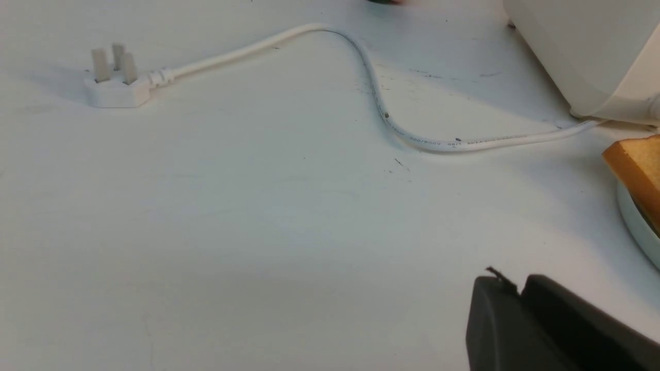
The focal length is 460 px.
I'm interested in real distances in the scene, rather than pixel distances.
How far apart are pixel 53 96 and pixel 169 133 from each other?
7.9cm

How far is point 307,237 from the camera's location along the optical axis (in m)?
0.260

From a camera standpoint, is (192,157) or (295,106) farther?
(295,106)

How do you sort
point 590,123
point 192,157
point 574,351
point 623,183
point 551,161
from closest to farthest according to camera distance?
point 574,351 < point 192,157 < point 623,183 < point 551,161 < point 590,123

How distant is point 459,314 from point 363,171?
0.360 feet

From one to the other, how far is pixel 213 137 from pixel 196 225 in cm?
7.5

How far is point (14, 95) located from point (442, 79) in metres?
0.324

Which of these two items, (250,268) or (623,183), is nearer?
(250,268)

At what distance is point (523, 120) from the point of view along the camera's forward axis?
1.289ft

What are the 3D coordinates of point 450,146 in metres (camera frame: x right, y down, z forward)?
(0.086, -0.033, 0.340)

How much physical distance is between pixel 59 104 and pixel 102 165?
2.53 inches

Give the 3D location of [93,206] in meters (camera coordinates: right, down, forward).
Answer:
(-0.126, 0.008, 0.246)

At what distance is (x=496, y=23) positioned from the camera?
52.7cm

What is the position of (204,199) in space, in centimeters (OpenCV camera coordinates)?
(-7.2, 0.5, 26.4)

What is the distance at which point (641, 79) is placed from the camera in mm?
351

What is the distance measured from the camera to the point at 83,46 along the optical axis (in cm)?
34.3

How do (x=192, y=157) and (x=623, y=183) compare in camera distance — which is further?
(x=623, y=183)

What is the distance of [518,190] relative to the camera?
32.7cm

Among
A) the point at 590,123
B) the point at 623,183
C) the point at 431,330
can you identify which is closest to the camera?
the point at 431,330

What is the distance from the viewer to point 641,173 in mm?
306

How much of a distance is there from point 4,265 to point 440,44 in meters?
0.400

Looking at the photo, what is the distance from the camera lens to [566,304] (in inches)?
3.93

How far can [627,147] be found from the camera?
0.315 meters
